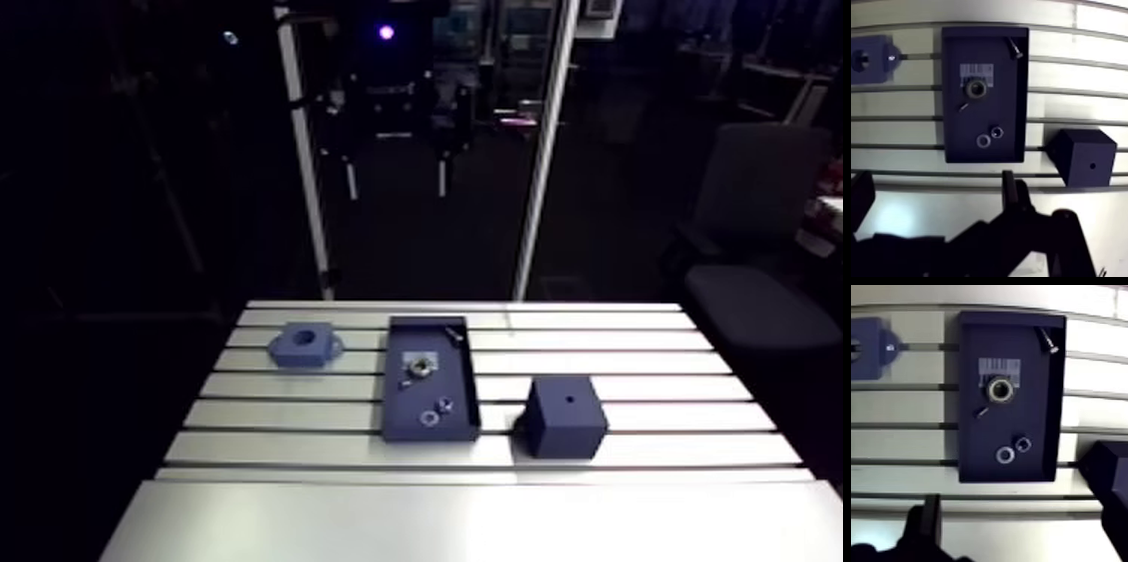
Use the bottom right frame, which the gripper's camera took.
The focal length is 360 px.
From the camera's viewpoint, the closer of the tray @ (973, 460) and the screw @ (1051, 345) is the screw.
The width across the tray @ (973, 460) works out to 12.6 cm.
